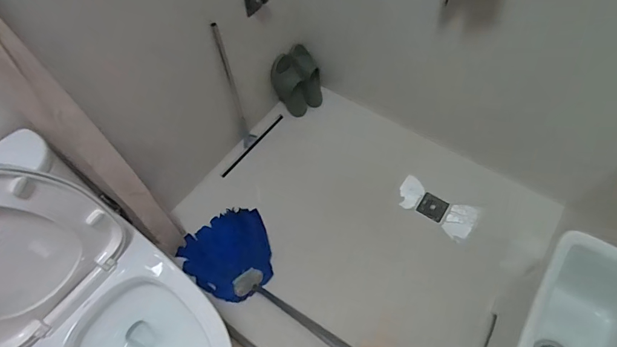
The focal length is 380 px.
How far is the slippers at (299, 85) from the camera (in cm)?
157.3
